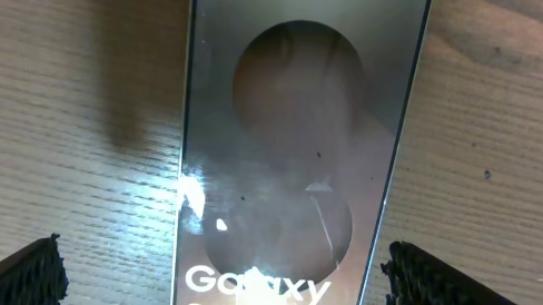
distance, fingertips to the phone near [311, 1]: 3.2in
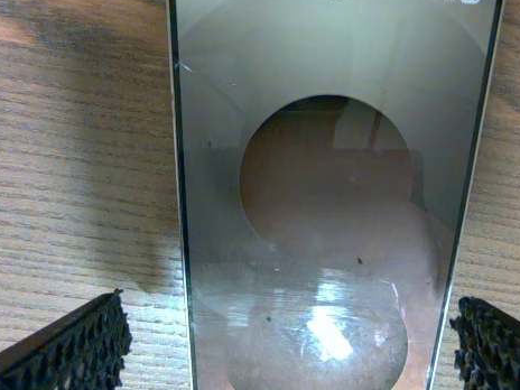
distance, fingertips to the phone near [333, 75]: 2.4in
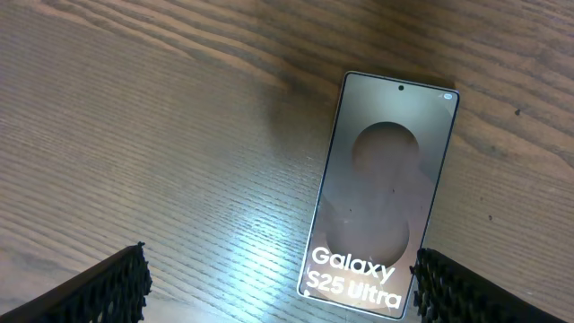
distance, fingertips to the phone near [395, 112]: 5.4in
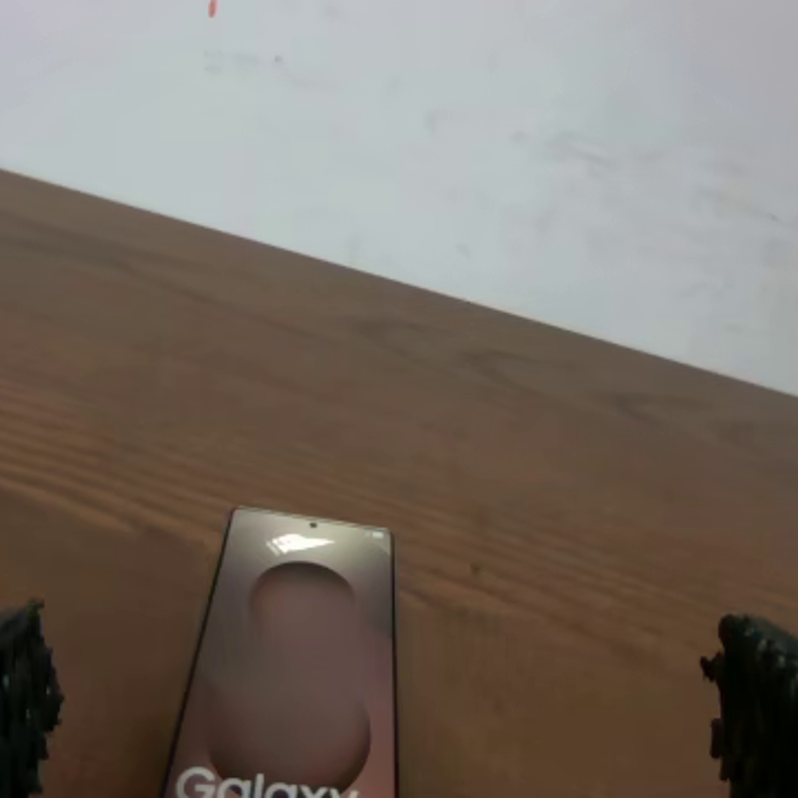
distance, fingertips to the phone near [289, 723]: 6.9in
